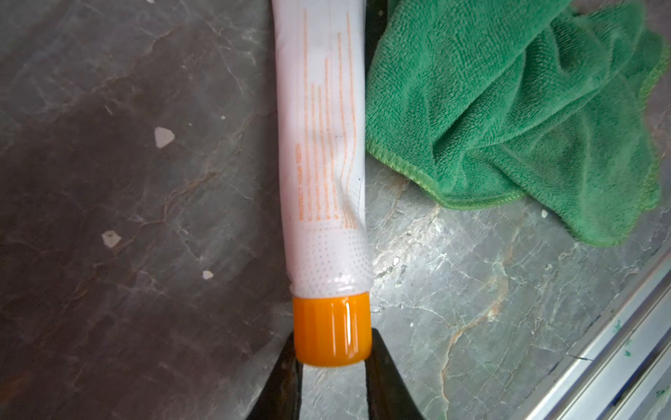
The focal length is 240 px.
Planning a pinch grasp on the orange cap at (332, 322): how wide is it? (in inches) 1.0
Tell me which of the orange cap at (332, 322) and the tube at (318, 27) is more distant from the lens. tube
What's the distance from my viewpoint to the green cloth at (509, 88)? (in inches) 4.6
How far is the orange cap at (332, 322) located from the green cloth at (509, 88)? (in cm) 13.3
